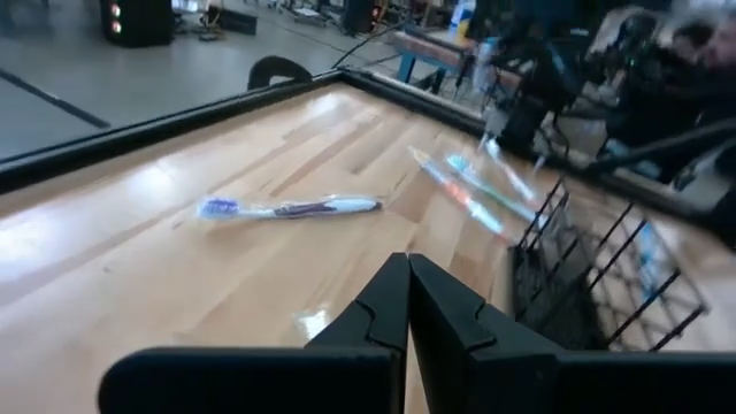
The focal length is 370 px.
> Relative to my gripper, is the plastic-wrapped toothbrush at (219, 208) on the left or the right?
Left
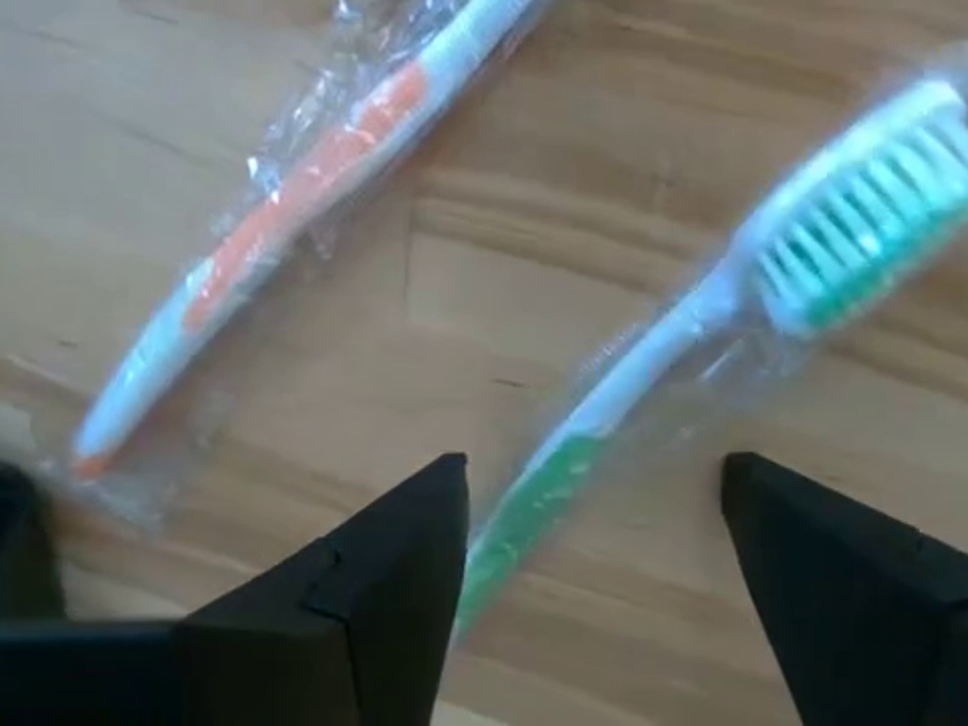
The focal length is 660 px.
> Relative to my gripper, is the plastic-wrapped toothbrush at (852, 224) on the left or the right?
Right
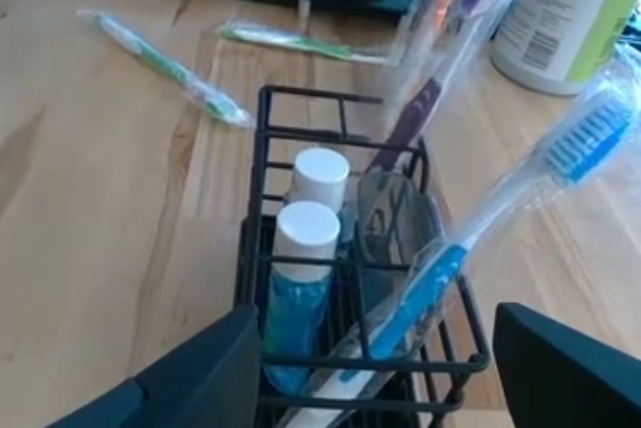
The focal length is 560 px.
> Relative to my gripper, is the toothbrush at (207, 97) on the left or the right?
Left
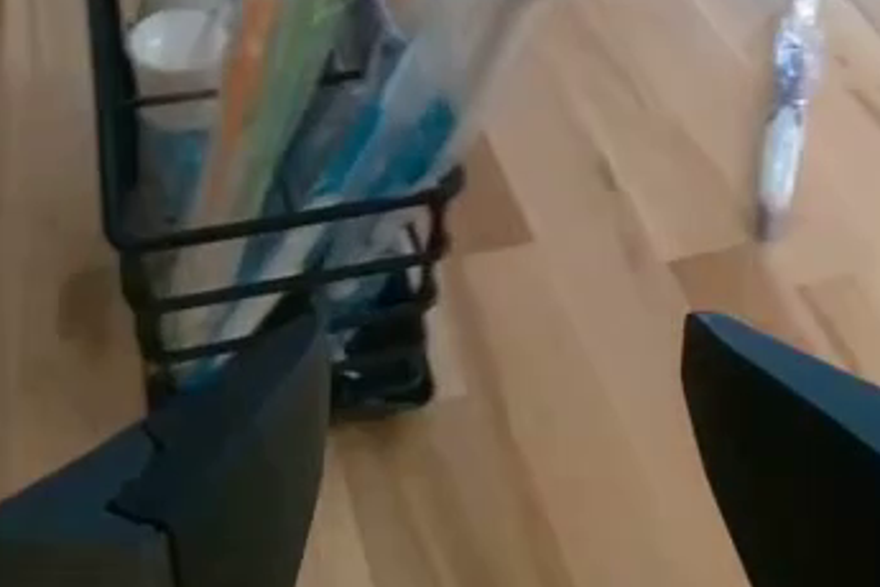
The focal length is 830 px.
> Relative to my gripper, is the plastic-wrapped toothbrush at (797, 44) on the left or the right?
Right
